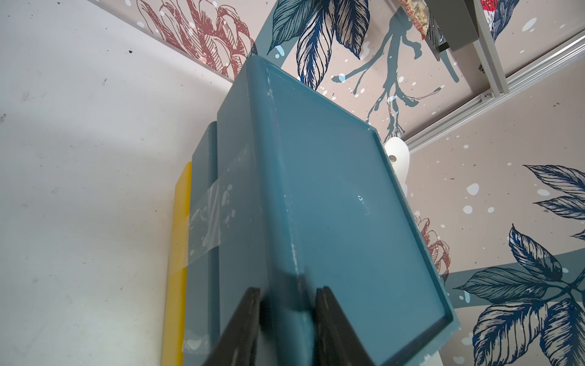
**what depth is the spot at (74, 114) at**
The depth is 26.3 cm.

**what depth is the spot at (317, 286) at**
The depth is 10.1 cm.

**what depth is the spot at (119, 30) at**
The depth is 35.9 cm.

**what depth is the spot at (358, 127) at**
The depth is 23.7 cm.

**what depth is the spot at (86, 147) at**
The depth is 25.5 cm.

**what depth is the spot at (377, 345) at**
The depth is 11.3 cm.

